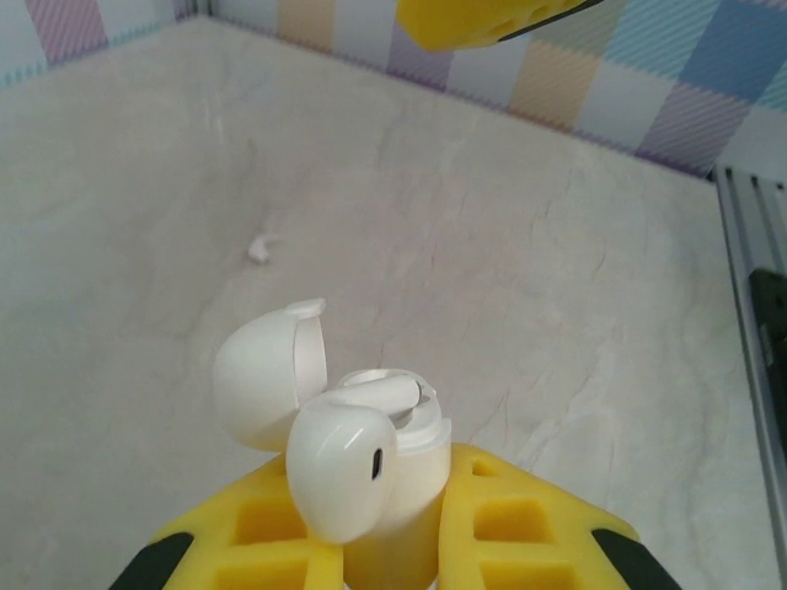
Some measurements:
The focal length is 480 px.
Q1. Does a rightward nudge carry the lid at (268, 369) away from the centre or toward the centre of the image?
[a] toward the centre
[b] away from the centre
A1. a

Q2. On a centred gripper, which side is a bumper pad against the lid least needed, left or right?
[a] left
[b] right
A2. b

